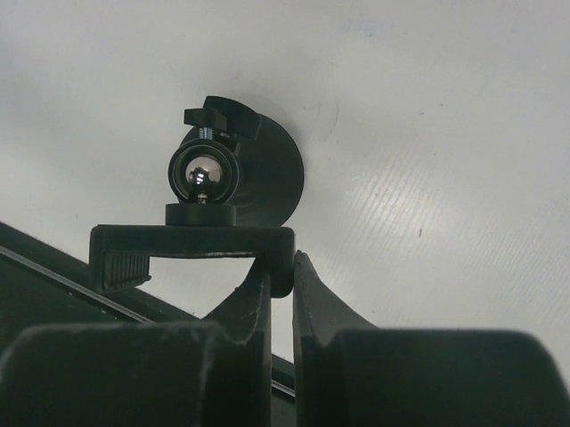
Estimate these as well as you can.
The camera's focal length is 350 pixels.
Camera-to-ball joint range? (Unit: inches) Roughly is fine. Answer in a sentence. From the viewpoint of this photo, the ball joint is 5 inches away.
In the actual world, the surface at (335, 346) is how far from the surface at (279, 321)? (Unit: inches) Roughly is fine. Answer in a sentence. The segment joining the surface at (335, 346) and the surface at (279, 321) has a length of 12 inches.
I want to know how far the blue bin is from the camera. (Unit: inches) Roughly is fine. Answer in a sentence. I'd need a view that shows the blue bin, and this one doesn't.
